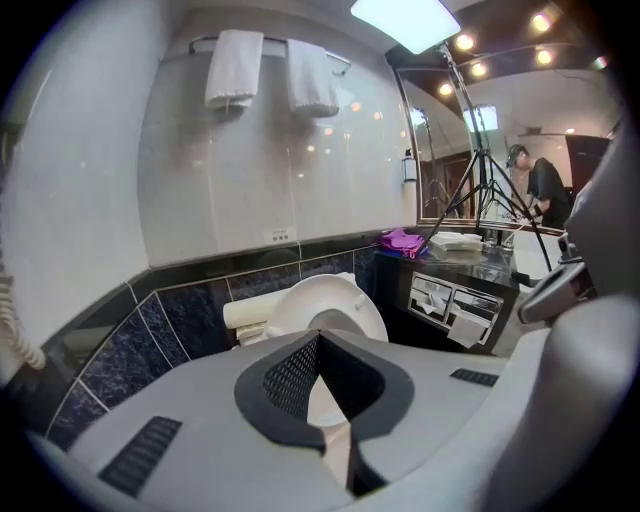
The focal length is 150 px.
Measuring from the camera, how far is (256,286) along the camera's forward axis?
0.449 metres

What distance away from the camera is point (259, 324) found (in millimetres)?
383

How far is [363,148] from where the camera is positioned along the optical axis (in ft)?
1.715

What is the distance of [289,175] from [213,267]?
35.2 cm

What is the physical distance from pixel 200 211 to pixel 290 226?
262mm

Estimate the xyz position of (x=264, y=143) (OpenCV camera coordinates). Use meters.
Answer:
(-0.153, -0.324, 0.372)

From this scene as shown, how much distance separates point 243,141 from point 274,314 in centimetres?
46.1

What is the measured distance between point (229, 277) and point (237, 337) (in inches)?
6.76

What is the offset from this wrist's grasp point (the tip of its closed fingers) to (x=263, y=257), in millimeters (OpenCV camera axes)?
(-168, -43, 332)

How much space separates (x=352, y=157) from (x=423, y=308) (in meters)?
0.607

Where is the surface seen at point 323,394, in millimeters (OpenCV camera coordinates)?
(18, 372, 314)

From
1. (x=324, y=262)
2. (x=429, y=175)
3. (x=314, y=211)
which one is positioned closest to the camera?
(x=314, y=211)

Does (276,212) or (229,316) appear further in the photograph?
(276,212)

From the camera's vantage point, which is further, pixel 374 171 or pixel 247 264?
pixel 374 171

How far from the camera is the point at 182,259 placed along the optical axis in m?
0.339

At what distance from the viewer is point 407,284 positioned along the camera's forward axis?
52.5 centimetres

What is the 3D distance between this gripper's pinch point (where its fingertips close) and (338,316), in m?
0.219

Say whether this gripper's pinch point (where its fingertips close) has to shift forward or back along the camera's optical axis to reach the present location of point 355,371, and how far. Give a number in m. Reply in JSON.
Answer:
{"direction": "back", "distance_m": 0.047}

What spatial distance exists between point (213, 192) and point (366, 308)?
512 mm

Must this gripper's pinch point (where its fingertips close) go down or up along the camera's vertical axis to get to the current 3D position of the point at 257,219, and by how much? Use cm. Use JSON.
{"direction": "up", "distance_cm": 15.3}

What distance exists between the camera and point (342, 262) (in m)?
0.578

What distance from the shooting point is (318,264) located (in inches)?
20.92

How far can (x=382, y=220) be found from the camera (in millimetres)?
636

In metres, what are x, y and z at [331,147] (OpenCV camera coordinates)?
(0.052, -0.374, 0.466)

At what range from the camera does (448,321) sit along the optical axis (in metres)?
0.385

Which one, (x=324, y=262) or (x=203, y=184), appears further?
(x=324, y=262)

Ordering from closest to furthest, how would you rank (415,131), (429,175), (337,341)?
(337,341) → (415,131) → (429,175)
